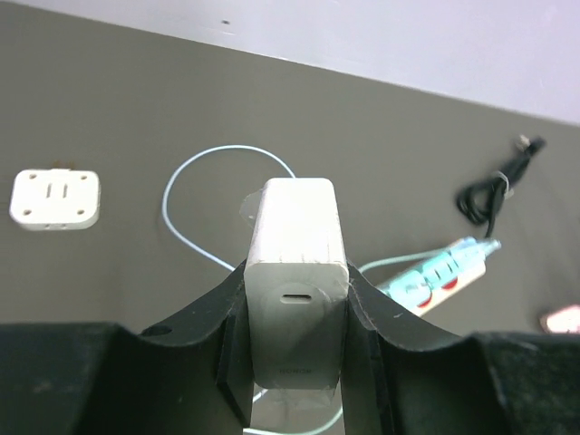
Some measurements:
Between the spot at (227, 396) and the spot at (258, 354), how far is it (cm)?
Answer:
3.3
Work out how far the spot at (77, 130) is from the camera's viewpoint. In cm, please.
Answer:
36.2
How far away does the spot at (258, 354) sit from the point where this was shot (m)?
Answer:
0.115
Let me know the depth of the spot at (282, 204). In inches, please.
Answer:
5.2
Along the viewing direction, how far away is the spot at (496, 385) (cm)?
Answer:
3.2
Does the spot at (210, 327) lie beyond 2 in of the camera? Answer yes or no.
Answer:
Yes.
